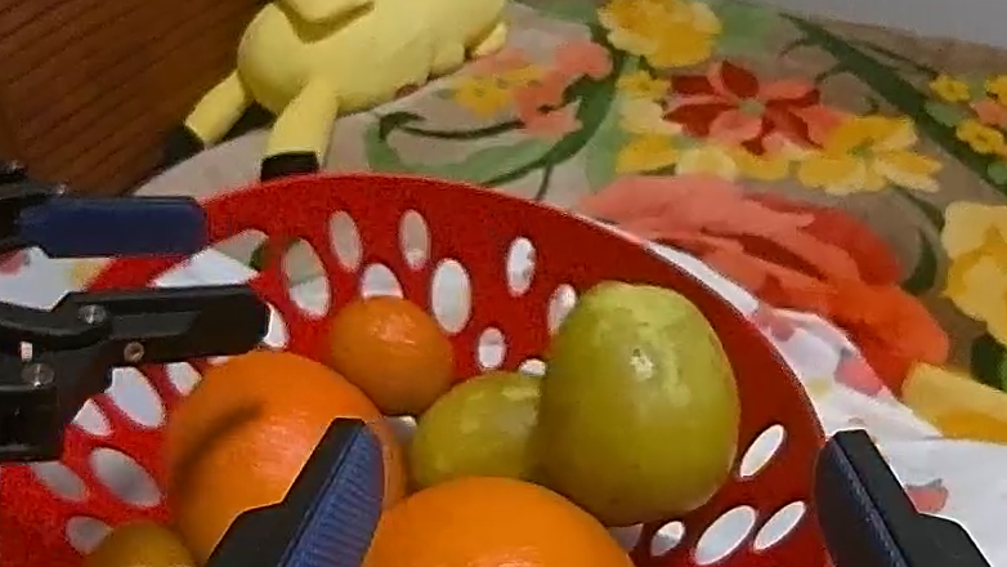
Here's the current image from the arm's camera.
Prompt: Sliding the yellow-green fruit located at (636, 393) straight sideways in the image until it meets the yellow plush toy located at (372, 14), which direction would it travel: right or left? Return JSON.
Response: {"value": "left"}

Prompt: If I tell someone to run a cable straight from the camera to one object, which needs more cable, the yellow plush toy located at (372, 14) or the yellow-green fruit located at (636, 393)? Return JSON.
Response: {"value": "the yellow plush toy"}

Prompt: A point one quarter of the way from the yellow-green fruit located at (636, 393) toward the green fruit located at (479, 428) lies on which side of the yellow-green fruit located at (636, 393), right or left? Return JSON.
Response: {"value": "left"}

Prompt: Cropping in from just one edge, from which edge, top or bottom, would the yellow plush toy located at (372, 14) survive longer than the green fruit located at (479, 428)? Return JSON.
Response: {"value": "bottom"}

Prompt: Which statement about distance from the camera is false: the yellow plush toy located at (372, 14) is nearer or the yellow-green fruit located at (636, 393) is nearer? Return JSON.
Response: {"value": "the yellow plush toy is nearer"}

